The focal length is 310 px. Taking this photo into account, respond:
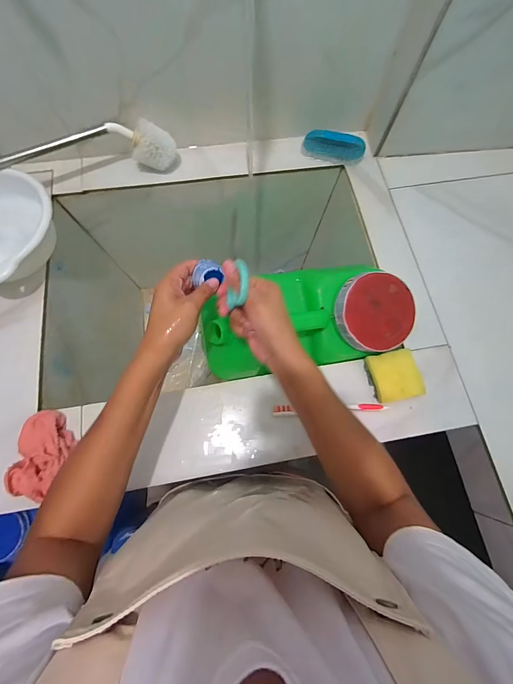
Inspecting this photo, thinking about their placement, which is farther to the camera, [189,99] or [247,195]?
[247,195]

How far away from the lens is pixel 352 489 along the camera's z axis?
0.352 m

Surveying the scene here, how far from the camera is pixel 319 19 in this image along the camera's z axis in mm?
458

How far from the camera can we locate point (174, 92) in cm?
53.0

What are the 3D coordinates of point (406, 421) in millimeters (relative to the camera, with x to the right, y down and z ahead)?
(232, 119, 496)

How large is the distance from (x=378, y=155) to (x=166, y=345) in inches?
23.21

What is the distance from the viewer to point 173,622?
203 mm

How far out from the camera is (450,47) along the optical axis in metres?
0.447

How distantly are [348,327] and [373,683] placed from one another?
0.353 m

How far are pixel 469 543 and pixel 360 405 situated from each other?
33.8cm

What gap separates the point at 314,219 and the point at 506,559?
743mm

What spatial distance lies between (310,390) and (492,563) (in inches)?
19.32

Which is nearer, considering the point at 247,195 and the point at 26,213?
the point at 26,213

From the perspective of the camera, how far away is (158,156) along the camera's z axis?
0.555 m

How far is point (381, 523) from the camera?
0.329m

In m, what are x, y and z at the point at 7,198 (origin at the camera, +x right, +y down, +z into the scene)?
(-0.414, -0.242, 0.503)

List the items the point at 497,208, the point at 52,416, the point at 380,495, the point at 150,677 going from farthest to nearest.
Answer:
the point at 497,208 > the point at 52,416 > the point at 380,495 > the point at 150,677

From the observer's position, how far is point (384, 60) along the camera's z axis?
19.45 inches

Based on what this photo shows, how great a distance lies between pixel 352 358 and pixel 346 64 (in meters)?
0.505

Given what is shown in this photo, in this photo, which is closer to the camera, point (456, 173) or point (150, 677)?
point (150, 677)

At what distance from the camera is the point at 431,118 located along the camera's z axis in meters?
0.542

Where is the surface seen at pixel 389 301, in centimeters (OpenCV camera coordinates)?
(19.7, -6.4, 46.0)

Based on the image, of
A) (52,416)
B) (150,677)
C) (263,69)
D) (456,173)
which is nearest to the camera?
(150,677)
